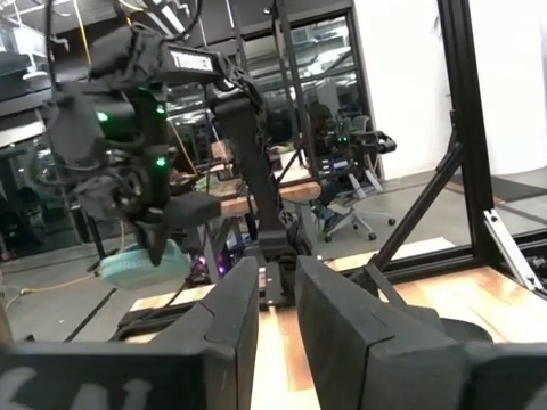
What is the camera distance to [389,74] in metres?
4.838

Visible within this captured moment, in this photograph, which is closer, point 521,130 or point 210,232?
point 210,232

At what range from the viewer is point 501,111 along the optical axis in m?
4.623

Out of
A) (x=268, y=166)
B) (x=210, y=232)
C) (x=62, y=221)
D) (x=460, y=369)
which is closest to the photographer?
(x=460, y=369)

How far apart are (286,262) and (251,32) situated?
417.4cm

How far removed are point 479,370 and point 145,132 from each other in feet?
1.325

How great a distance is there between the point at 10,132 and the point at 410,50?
5.220 metres

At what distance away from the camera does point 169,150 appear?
43.1 cm

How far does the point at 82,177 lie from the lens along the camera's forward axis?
0.367 m

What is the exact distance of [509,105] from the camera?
461.1cm

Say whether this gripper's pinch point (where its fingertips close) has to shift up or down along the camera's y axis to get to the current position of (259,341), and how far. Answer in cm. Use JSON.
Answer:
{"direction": "down", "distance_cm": 21.9}

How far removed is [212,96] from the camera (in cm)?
58.7

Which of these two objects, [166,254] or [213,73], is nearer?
[166,254]

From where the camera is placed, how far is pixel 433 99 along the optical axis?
16.184 ft

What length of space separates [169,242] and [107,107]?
0.189 meters

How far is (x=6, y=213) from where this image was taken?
4.632 m

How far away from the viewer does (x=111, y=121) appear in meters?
0.352

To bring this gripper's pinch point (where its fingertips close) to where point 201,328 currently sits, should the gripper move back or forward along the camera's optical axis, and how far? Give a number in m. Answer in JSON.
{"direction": "back", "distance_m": 0.048}

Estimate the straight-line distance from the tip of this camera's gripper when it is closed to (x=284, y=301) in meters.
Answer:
0.647

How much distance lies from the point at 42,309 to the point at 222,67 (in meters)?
3.686

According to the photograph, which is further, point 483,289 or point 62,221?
point 62,221

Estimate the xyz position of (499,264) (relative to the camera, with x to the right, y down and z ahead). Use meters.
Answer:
(0.435, 0.116, 0.741)

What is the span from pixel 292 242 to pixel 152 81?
0.401m

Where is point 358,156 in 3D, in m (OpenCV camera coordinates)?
(0.552, -0.318, 2.480)

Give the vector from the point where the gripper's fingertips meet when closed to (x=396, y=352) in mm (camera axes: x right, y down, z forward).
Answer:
(16, 1, -55)

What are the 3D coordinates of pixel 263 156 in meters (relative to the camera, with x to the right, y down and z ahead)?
(-0.018, -0.083, 0.635)

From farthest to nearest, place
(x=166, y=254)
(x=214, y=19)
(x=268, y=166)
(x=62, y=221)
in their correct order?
(x=62, y=221) > (x=214, y=19) > (x=268, y=166) > (x=166, y=254)
